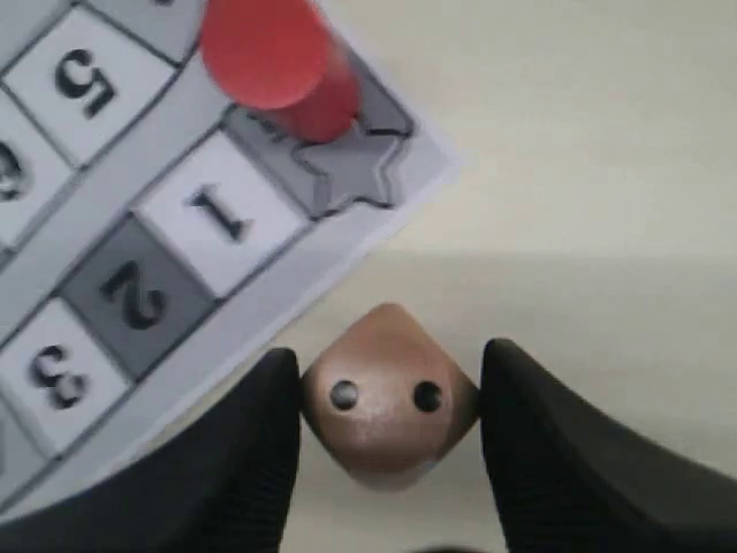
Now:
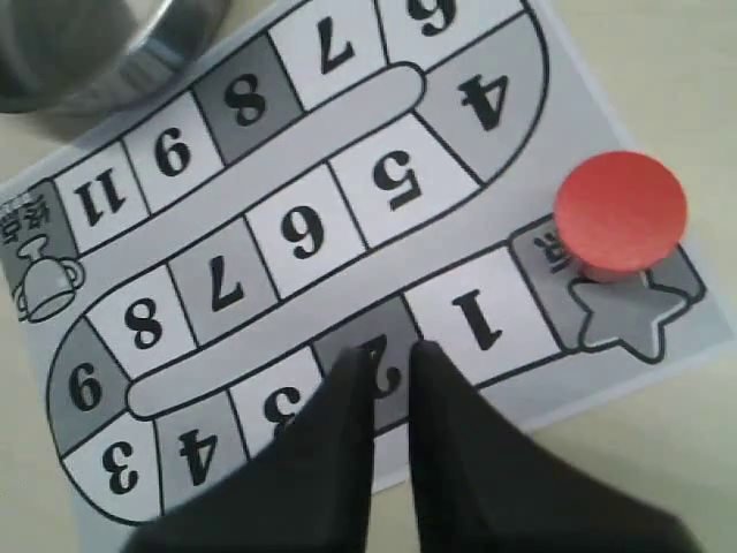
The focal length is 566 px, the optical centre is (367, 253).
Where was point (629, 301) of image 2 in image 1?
[354, 151]
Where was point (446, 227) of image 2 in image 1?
[156, 124]
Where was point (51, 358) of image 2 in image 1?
out of view
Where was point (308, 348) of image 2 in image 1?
[58, 299]
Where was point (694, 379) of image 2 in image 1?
[429, 210]
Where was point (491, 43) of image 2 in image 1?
out of view
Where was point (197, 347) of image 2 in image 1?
out of view
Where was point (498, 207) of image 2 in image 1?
[202, 87]
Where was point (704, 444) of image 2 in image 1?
[451, 268]
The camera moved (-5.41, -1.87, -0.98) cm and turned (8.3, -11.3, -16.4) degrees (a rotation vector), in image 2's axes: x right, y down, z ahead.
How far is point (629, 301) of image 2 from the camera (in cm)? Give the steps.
Same point in image 1: (354, 151)
Lens distortion: small
Corrected for the turn = (354, 151) rotated by (-8.3, 11.3, 16.4) degrees = (483, 249)
Disparity in x = 483 - 629 = -146 px
Pixels from centre = 483 - 367 = 116 px
Depth = (focal length * move right - pixels from centre * move ahead) / disparity = (566 * (-5.41) - 116 * (-0.98)) / (-146) = (-3062.06 - (-113.68)) / (-146) = -2948.38 / (-146) = 20.2 cm
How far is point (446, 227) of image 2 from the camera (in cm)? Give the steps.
Same point in image 1: (156, 124)
Lens distortion: small
Corrected for the turn = (156, 124) rotated by (-8.3, 11.3, 16.4) degrees = (308, 176)
Disparity in x = 308 - 446 = -138 px
Pixels from centre = 308 - 367 = -59 px
Depth = (focal length * move right - pixels from centre * move ahead) / disparity = (566 * (-5.41) - (-59) * (-0.98)) / (-138) = (-3062.06 - 57.82) / (-138) = -3119.88 / (-138) = 22.6 cm
